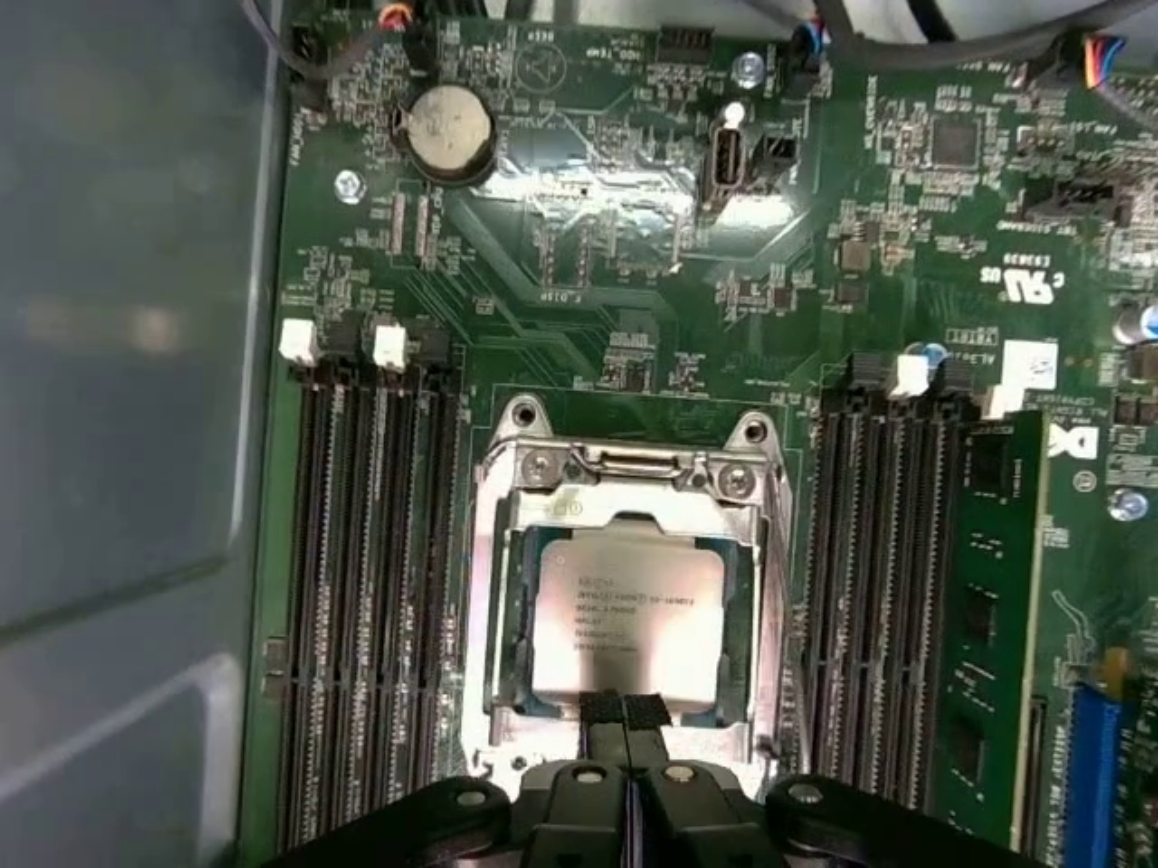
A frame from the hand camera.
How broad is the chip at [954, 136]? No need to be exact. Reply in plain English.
My estimate is 1cm.
